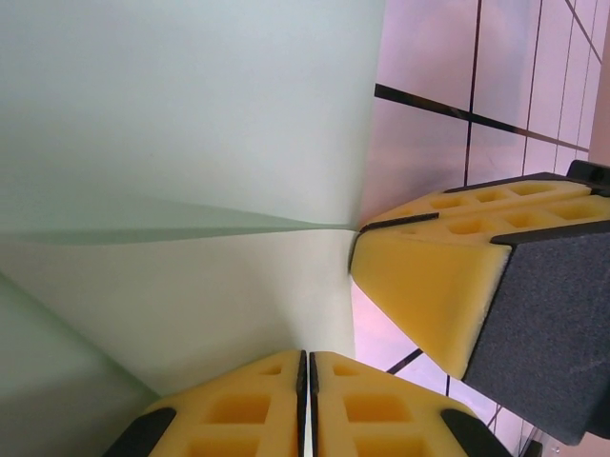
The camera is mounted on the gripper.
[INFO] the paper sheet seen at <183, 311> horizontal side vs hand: Left
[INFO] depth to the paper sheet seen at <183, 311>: 7.3 cm
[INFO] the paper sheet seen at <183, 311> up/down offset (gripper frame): 2.6 cm up
